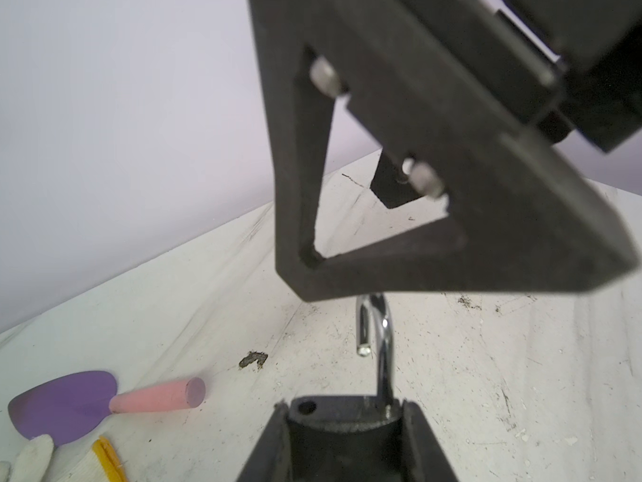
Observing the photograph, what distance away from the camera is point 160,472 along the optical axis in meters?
0.298

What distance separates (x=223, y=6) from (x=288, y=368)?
1.516 ft

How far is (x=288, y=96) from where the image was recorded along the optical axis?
56mm

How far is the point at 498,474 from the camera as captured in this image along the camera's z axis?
241 mm

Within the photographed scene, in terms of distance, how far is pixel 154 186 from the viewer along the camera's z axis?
20.59 inches

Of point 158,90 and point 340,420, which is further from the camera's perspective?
point 158,90

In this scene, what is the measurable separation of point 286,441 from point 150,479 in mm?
295

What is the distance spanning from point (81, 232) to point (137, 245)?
2.88 inches

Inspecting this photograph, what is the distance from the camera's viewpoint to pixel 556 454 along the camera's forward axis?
24.2 cm

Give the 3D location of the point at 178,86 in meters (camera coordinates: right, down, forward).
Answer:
(-0.202, -0.207, 0.479)

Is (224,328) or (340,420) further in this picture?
(224,328)

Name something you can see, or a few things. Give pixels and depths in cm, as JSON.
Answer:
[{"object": "black padlock", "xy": [343, 453], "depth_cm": 8.6}, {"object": "chrome shackle", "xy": [381, 337], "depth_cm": 9.6}]

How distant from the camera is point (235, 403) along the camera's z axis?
1.088ft

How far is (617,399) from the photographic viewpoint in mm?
260

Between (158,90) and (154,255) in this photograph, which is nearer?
(158,90)

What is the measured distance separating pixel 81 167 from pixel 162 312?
8.56 inches

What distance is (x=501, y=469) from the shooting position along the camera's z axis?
243 mm

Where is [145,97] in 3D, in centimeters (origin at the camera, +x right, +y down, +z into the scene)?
(-24.0, -18.5, 46.6)
